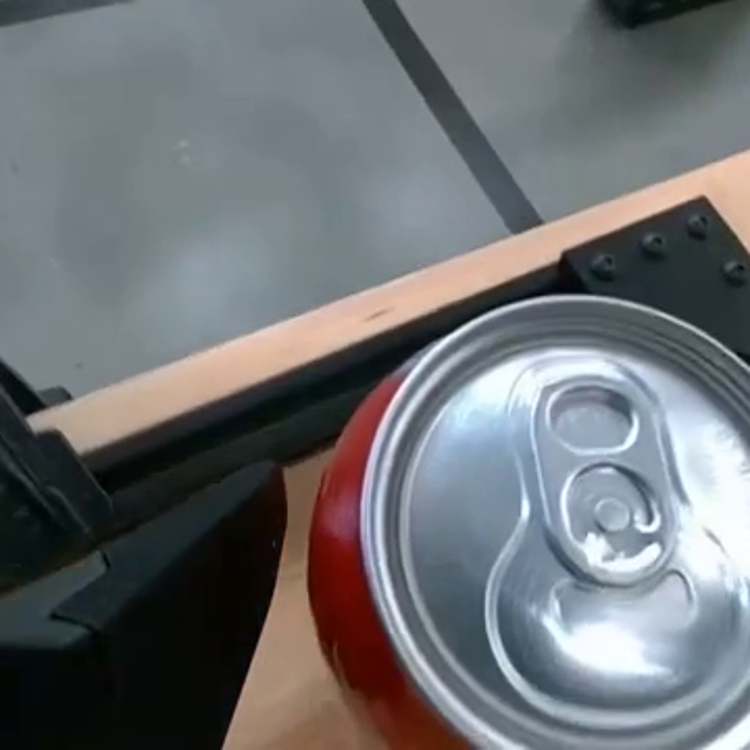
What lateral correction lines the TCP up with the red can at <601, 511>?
0.5 cm to the right.
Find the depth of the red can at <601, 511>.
About 7.6 cm.
